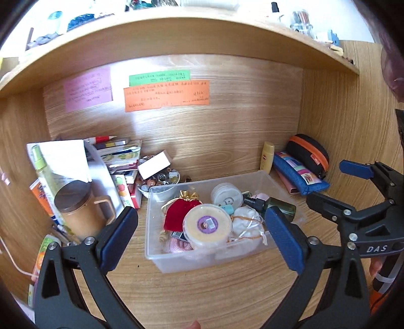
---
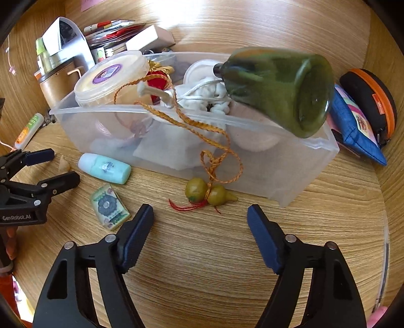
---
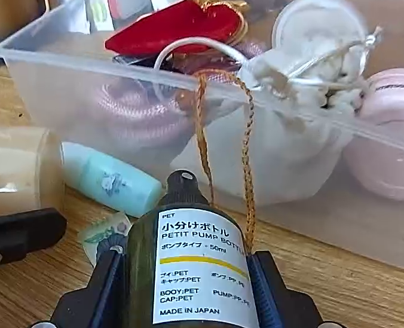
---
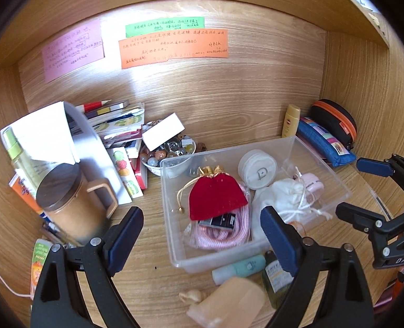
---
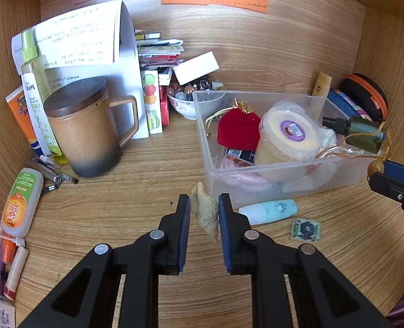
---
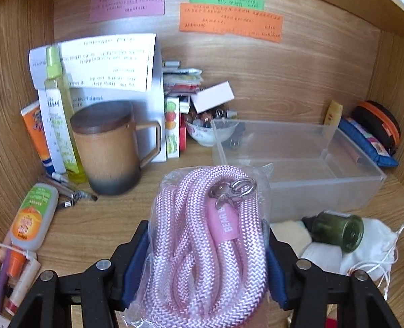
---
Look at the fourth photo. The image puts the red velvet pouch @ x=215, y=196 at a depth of 20.0 cm.
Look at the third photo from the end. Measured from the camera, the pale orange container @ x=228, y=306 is 9.1 cm away.
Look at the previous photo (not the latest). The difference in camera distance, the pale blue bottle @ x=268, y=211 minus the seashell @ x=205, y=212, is 5.9 cm.
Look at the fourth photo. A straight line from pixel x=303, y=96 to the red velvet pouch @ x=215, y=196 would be 37.8 cm long.
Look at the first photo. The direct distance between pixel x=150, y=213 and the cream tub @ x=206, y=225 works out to 10.4 cm.
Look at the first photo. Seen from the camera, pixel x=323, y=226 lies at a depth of 24.2 cm.
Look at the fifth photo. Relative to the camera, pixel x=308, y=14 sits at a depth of 24.0 cm.
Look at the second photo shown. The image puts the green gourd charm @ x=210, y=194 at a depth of 10.9 cm.
